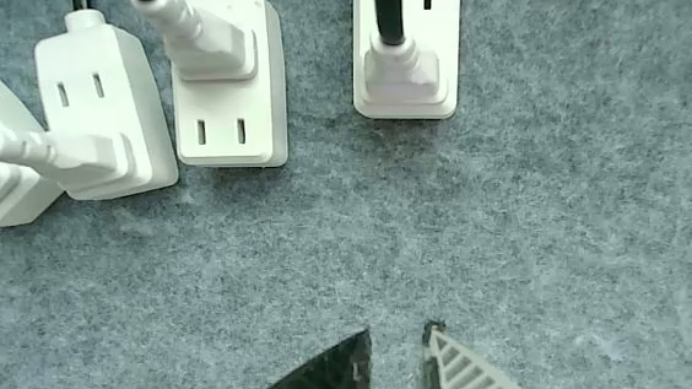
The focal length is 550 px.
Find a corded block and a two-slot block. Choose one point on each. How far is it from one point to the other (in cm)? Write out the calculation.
Corded block: at (425, 26), depth ~ 14.9 cm
Two-slot block: at (238, 106), depth ~ 15.9 cm
Offset in the image plane ~ 5.6 cm
Depth offset = 15.9 - 14.9 = 1.0 cm
Total distance = sqrt(offset in the image plane**2 + depth offset**2) = sqrt(5.6**2 + 1.0**2) = 5.7 cm
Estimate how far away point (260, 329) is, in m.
0.194
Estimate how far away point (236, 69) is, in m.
0.152
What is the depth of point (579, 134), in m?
0.170
